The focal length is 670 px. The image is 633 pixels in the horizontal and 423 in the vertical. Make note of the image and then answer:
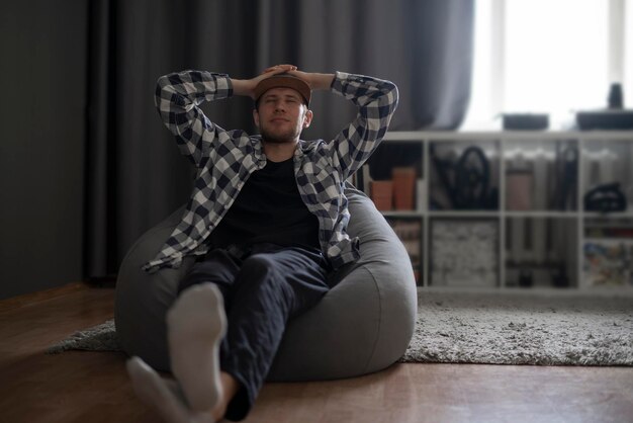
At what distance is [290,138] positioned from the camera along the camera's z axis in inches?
85.3

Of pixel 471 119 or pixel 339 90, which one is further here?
pixel 471 119

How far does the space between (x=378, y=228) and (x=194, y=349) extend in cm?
120

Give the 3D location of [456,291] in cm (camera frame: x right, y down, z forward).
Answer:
(73, 42, 350)

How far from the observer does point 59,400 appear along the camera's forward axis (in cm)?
156

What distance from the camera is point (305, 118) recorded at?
2.32 meters

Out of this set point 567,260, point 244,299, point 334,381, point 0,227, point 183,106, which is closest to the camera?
point 244,299

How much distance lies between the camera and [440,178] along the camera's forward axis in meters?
3.67

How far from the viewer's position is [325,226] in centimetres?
205

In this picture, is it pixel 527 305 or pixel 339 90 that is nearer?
pixel 339 90

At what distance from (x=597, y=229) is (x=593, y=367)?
185cm

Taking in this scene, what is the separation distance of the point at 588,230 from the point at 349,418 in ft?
8.45

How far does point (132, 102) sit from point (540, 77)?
7.62 ft

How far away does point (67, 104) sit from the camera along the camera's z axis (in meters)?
3.45

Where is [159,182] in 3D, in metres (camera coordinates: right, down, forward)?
(-0.89, -0.16, 3.82)

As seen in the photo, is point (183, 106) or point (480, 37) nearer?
point (183, 106)

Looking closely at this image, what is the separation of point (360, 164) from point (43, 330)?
1291 mm

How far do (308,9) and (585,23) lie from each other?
5.17 feet

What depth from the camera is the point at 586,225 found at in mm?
3611

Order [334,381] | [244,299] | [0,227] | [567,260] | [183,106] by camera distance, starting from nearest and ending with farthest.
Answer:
1. [244,299]
2. [334,381]
3. [183,106]
4. [0,227]
5. [567,260]

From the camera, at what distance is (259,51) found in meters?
3.70

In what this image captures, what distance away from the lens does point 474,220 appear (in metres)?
3.62

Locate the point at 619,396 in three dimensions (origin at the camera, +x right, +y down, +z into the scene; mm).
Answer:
(727, 443, 1612)
